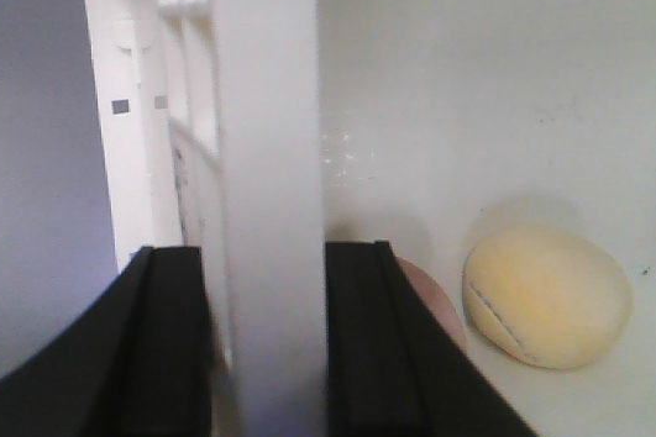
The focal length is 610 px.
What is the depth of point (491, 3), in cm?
34.5
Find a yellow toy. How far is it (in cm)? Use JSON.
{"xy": [550, 294], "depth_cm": 30.4}
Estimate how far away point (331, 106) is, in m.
0.35
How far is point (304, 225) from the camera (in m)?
0.08
